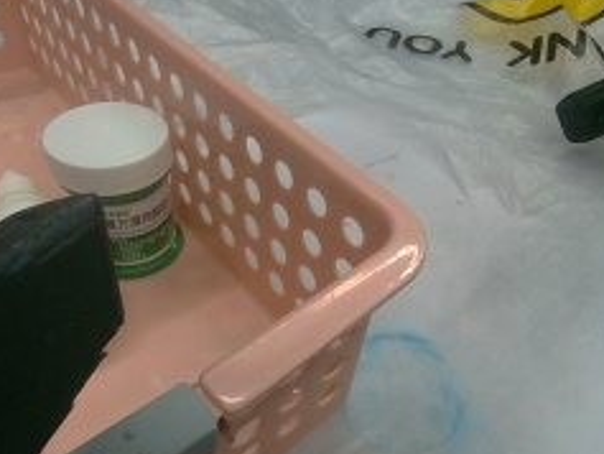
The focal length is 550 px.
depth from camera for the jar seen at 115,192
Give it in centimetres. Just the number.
19.3

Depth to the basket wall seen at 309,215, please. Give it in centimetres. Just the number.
16.3

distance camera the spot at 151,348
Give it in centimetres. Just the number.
20.0

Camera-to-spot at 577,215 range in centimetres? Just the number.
26.0

